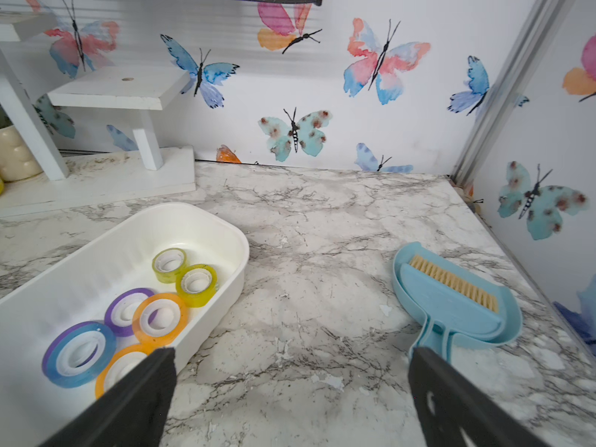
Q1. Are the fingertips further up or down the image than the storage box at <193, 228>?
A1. Down.

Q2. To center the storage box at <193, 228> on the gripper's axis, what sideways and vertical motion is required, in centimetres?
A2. Left by 12.5 centimeters; down by 6.8 centimeters.

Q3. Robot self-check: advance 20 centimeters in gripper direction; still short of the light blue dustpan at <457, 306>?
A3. No.

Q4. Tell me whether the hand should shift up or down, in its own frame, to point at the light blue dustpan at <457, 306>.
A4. Down.

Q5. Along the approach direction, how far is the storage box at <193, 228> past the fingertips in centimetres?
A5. Approx. 23.2 centimeters.

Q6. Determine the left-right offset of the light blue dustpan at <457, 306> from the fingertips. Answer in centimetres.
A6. Right by 20.0 centimeters.

